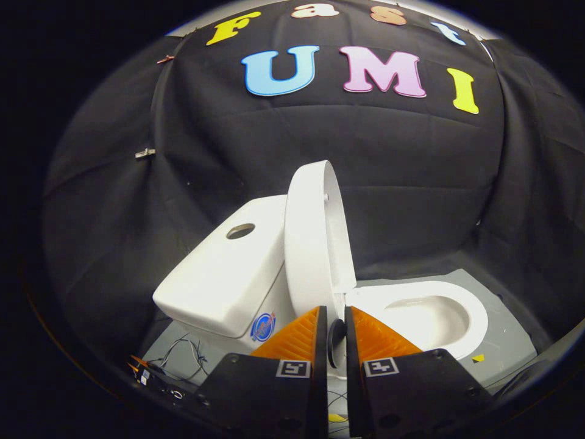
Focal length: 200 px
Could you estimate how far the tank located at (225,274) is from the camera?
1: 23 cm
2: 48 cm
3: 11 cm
1
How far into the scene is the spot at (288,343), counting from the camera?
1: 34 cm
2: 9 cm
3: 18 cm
2
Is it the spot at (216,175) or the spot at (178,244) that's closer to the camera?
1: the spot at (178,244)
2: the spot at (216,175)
2
